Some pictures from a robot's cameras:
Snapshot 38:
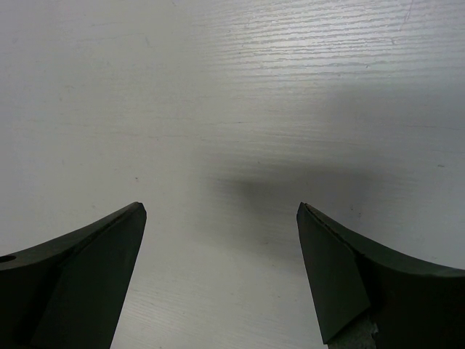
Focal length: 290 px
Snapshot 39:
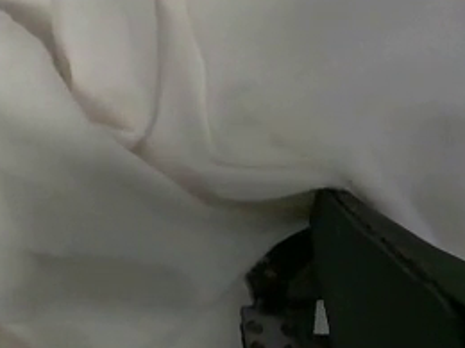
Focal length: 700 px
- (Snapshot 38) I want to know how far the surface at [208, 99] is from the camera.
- 8.3 in
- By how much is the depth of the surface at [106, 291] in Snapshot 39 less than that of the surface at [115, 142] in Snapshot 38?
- 2.7 in
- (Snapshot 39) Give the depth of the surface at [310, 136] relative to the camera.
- 6.6 in
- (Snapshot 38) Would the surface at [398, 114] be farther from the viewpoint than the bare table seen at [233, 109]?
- no
